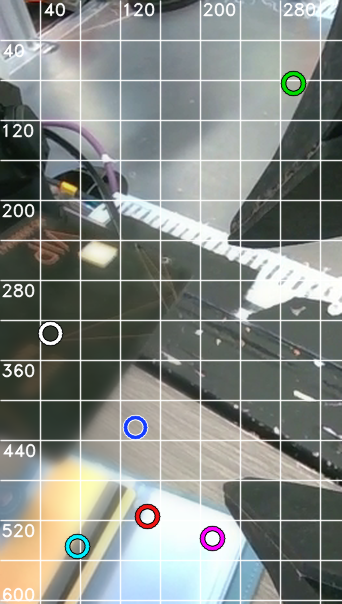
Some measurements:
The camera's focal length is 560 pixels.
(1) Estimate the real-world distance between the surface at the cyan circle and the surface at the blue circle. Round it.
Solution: Approximately 9 centimetres
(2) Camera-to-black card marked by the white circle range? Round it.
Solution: Approximately 13 centimetres
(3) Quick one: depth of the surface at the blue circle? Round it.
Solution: Approximately 36 centimetres
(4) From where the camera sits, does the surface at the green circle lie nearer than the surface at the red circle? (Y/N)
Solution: N
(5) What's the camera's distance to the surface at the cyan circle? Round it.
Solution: Approximately 30 centimetres
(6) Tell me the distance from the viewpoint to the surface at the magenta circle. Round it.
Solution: Approximately 29 centimetres
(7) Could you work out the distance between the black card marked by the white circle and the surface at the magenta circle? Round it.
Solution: Approximately 21 centimetres
